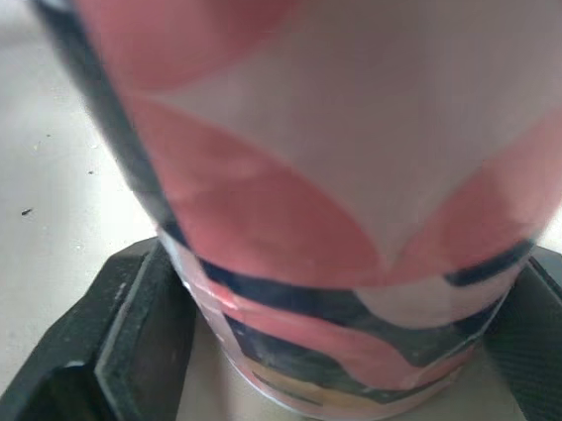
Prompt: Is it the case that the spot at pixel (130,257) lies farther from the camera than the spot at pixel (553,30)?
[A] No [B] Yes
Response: [B]

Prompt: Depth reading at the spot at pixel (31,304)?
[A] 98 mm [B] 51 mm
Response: [A]

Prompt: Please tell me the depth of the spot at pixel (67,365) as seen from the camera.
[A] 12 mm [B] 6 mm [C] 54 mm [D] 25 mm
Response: [C]

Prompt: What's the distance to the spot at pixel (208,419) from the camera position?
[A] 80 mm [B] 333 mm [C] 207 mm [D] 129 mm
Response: [A]

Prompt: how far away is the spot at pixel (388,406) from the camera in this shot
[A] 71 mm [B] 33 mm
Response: [A]

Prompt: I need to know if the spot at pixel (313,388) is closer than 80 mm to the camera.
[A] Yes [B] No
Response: [A]

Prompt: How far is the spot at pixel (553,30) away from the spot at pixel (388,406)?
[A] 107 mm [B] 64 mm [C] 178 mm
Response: [B]

